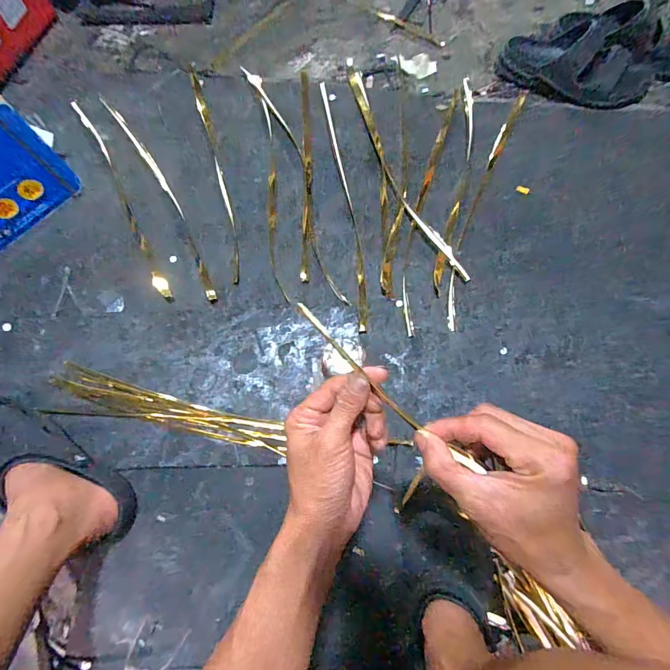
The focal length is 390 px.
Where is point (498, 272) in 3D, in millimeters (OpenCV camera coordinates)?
(273, -105, 655)

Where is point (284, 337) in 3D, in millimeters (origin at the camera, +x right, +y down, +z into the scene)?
(-80, 3, 620)

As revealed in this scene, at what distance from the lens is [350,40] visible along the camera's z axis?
0.810 meters

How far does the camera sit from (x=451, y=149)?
69.9 centimetres

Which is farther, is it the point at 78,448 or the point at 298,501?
the point at 78,448

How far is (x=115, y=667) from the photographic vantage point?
1.621 ft

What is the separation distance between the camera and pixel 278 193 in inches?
27.56

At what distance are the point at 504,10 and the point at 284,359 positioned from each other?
87.7 centimetres

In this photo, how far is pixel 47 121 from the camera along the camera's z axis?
73.7 cm

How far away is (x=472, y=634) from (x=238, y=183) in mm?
728

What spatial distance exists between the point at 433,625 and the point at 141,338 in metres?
0.547

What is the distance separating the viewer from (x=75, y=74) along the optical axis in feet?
2.552

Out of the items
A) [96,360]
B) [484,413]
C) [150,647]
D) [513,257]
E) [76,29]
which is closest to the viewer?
[484,413]

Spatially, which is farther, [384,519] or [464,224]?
[464,224]

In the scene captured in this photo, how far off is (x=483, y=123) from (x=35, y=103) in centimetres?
84.8

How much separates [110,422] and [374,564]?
1.392 feet

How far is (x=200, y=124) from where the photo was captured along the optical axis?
722 mm

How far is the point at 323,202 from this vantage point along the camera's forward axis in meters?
0.696

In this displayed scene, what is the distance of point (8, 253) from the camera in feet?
2.152

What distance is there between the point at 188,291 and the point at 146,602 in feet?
1.458

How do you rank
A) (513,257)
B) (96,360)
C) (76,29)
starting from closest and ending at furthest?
(96,360)
(513,257)
(76,29)

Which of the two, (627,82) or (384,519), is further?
(627,82)

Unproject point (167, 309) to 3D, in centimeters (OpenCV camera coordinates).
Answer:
(-27.0, -4.1, 63.3)
